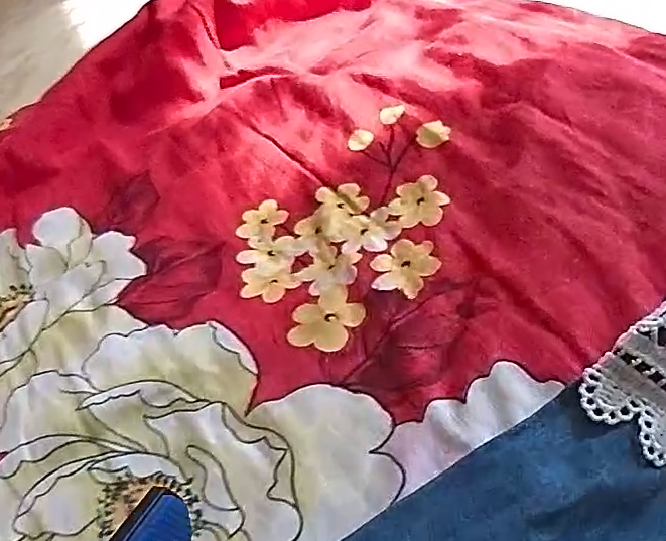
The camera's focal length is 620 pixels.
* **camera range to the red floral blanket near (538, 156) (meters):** 0.238
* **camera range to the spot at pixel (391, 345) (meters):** 0.216
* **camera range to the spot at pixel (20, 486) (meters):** 0.215
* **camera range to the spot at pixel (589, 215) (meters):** 0.212
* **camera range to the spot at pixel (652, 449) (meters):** 0.141
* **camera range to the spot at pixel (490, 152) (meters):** 0.258
